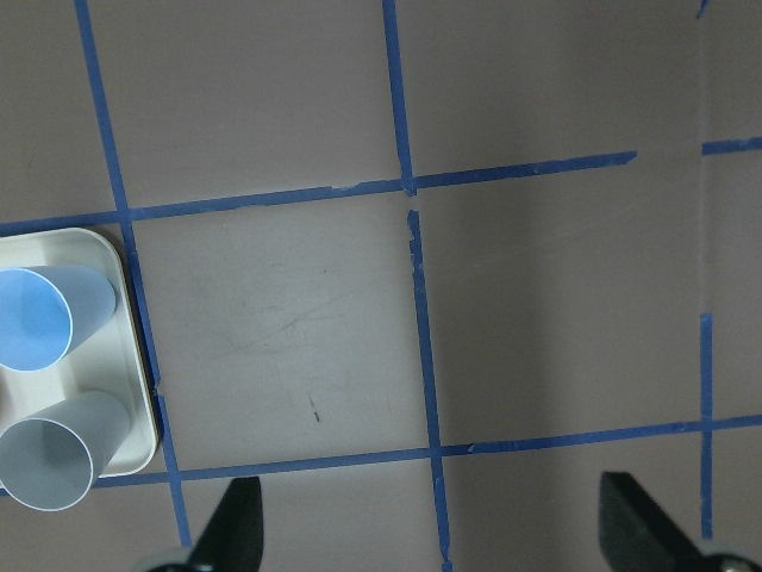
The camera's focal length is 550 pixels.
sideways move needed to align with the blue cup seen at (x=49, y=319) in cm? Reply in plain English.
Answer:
From here, 29.2 centimetres left.
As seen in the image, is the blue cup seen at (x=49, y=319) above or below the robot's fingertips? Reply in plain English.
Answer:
The blue cup seen at (x=49, y=319) appears above the robot's fingertips in the image.
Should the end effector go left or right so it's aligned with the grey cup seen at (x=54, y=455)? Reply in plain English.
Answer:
My answer: left.
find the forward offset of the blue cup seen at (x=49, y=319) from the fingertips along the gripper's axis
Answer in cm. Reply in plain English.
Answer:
It's 29.5 centimetres.
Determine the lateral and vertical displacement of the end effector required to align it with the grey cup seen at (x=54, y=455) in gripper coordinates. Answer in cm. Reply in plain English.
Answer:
Shift 29.3 centimetres left and 11.7 centimetres down.
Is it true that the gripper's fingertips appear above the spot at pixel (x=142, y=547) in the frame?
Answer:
Yes.
